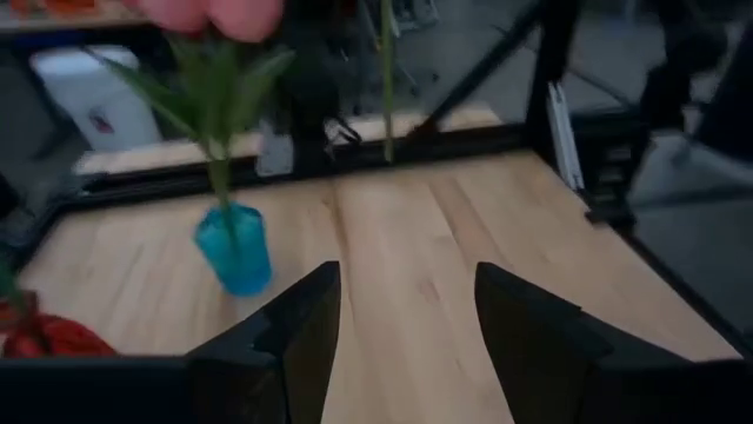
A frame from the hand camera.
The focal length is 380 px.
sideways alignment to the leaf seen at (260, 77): left 3.6 in
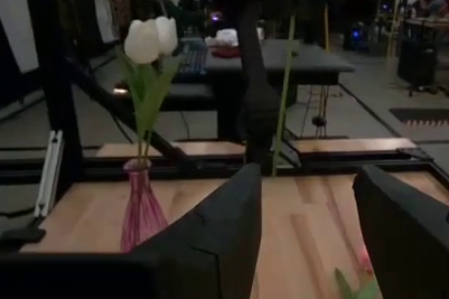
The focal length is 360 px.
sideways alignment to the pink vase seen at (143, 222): left 7.3 in
